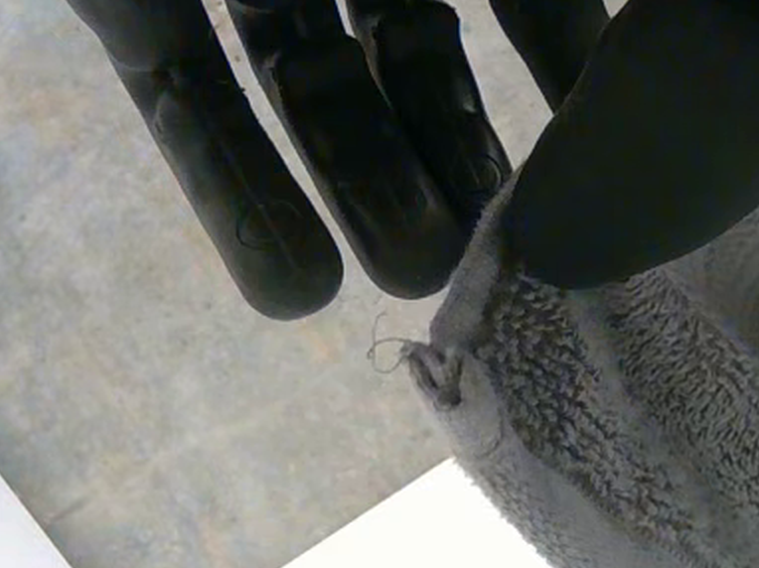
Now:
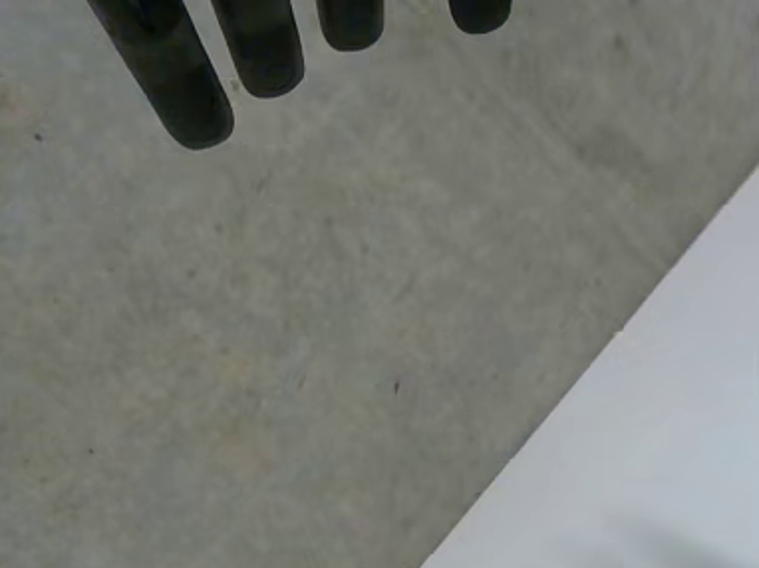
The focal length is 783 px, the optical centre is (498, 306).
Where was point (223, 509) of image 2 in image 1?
[291, 379]
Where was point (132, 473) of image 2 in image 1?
[233, 330]
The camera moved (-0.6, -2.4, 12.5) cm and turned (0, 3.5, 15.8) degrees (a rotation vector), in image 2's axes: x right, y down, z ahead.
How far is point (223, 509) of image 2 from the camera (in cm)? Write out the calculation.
Same point in image 1: (291, 379)
Lens distortion: small
With the camera's turn undone = (291, 379) rotated by (0, -3.5, -15.8) degrees = (268, 441)
Disparity in y = 441 − 509 = -68 px
Pixels from centre = 441 − 306 = 135 px
Depth = (focal length × move down − pixels from centre × move ahead) / disparity = (783 × (-2.4) − 135 × 12.5) / (-68) = (-1879.2 − 1687.5) / (-68) = -3566.7 / (-68) = 52.5 cm
